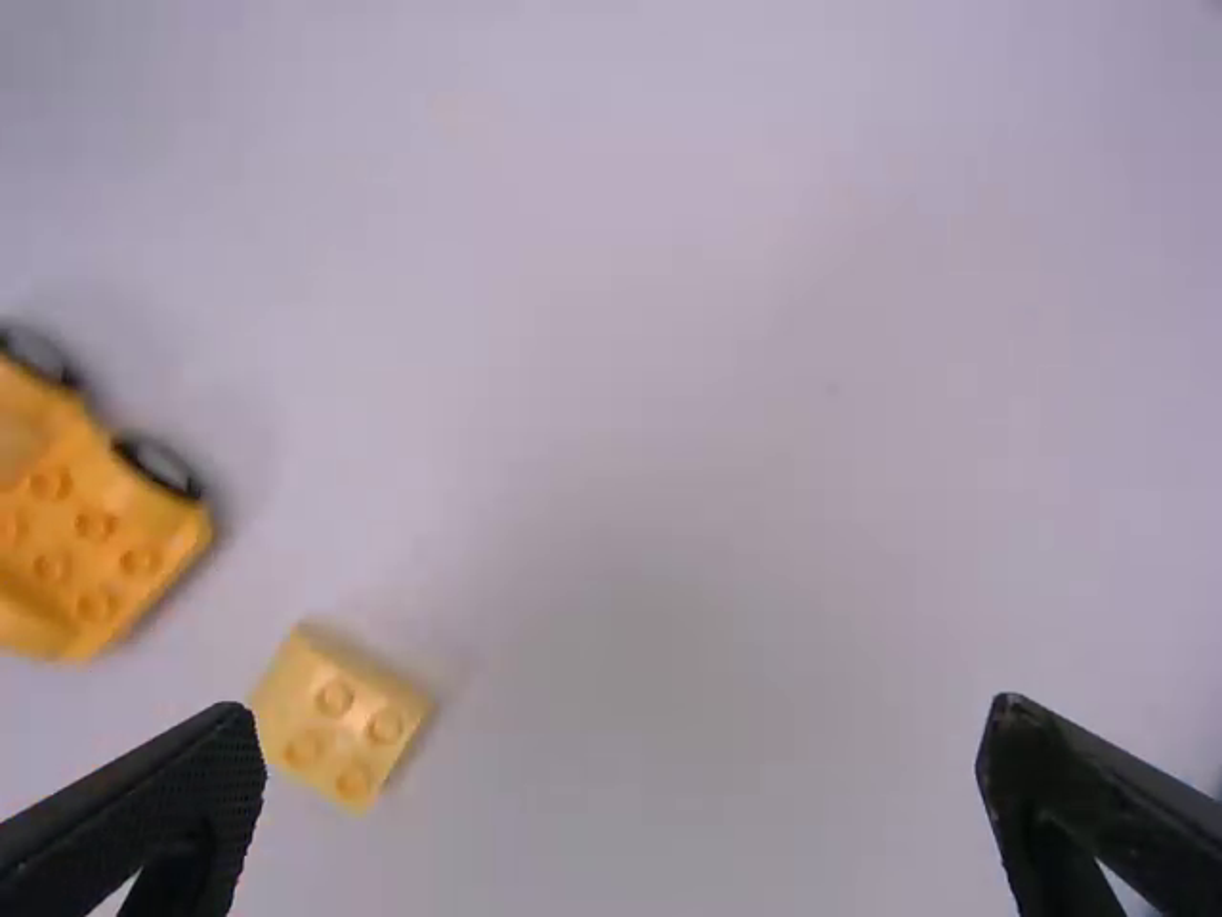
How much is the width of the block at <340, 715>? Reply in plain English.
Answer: To grasp the block at <340, 715>, the gripper must open about 45 millimeters.
